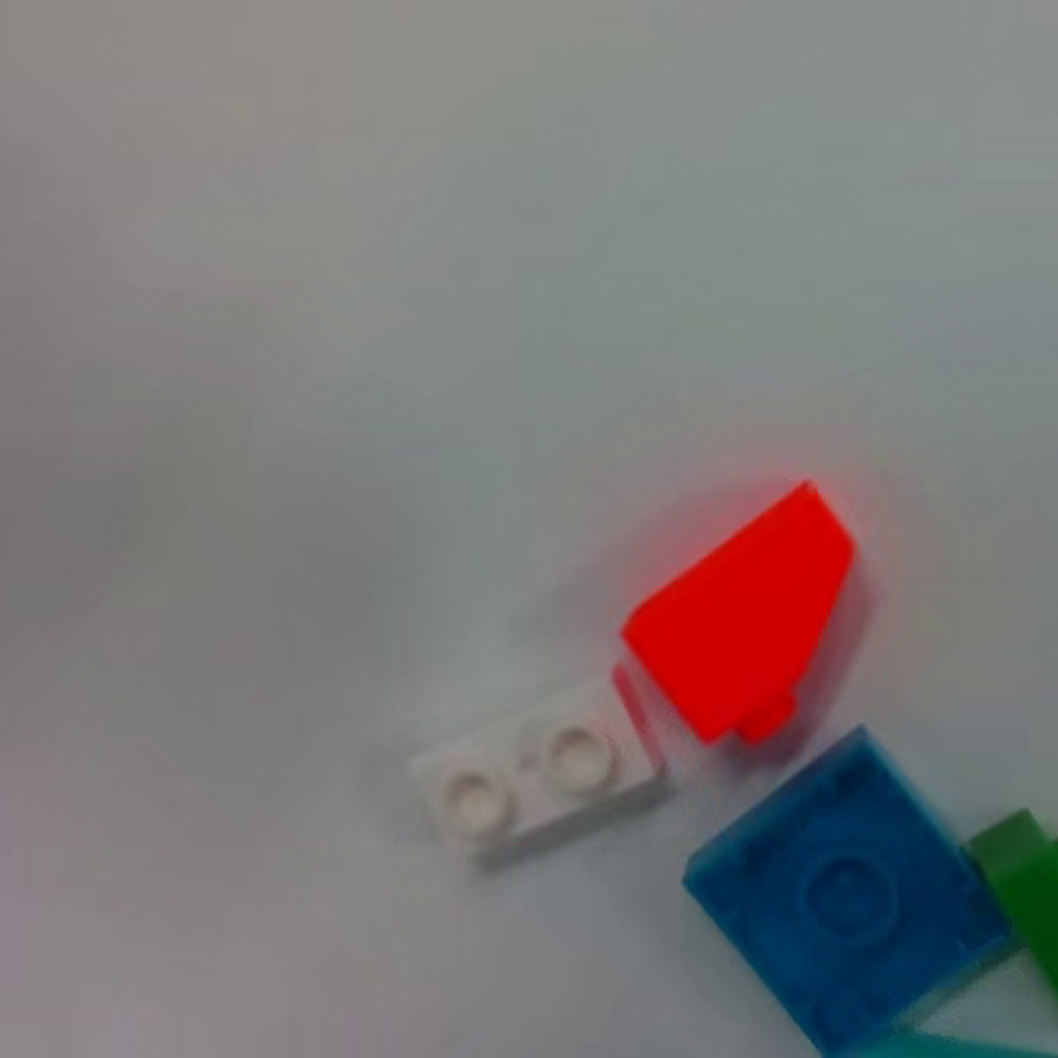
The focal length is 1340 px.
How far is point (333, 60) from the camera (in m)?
0.179
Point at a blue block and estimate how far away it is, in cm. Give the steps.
Location: (845, 893)
Edges: (769, 798), (923, 996)
Span in the image = √((923 − 769)² + (996 − 798)²) = 251 px
Physical span ≈ 3.2 cm
Distance = focal length × physical span ÷ span in the image = 1340 × 3.2 ÷ 251 = 17.1 cm
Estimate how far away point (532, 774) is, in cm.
18.0
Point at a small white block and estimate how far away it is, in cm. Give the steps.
Location: (547, 765)
Edges: (433, 813), (638, 726)
Span in the image = √((638 − 433)² + (813 − 726)²) = 223 px
Physical span ≈ 3.0 cm
Distance = focal length × physical span ÷ span in the image = 1340 × 3.0 ÷ 223 = 18.0 cm
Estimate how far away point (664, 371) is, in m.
0.180
